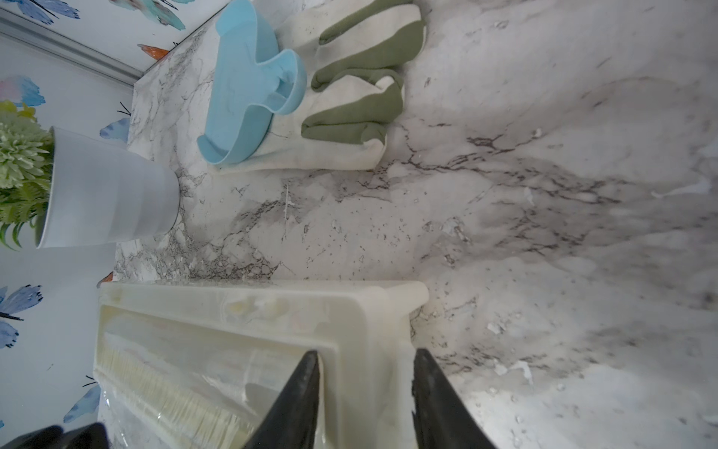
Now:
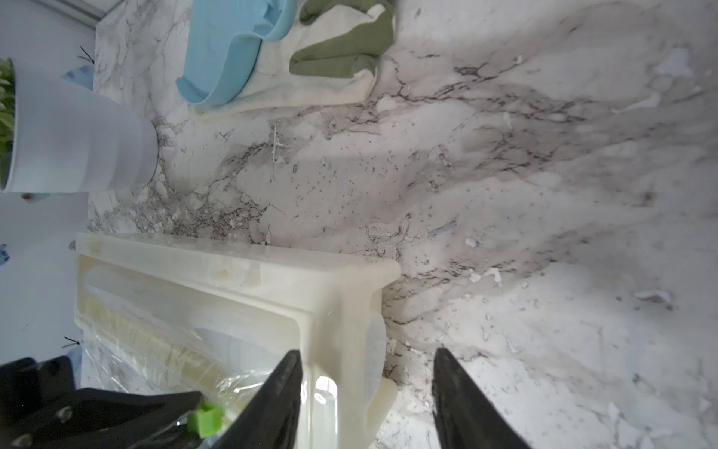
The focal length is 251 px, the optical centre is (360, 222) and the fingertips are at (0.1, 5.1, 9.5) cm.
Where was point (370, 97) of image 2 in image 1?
[380, 164]
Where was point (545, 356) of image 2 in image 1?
out of view
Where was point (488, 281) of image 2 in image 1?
[517, 377]
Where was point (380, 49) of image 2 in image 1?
[389, 117]
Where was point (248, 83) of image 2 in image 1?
[263, 143]
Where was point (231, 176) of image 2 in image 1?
[245, 230]
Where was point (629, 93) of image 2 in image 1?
[671, 176]
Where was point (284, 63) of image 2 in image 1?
[296, 126]
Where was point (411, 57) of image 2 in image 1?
[422, 125]
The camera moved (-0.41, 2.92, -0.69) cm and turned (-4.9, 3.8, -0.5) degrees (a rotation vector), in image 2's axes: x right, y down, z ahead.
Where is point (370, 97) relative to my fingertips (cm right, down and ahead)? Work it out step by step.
Match in image 1: (380, 164)
Lens distortion: small, but non-square pixels can throw off triangulation
Depth by eye ≈ 17.7 cm
Right of the camera ≈ 0.7 cm
Down from the camera ≈ -8.2 cm
From the fingertips = (right, down, depth) - fingertips = (0.7, -8.2, 17.7) - (0.1, 5.1, 9.5) = (0.6, -13.3, 8.2) cm
Would closing now pinch that exact spot? no
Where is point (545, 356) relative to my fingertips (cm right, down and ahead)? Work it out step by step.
Match in image 1: out of view, so can't triangulate
Depth by eye ≈ 12.7 cm
Right of the camera ≈ 9.4 cm
Down from the camera ≈ 6.3 cm
From the fingertips = (right, down, depth) - fingertips = (9.4, 6.3, 12.7) - (0.1, 5.1, 9.5) = (9.3, 1.2, 3.2) cm
Would closing now pinch that exact spot? no
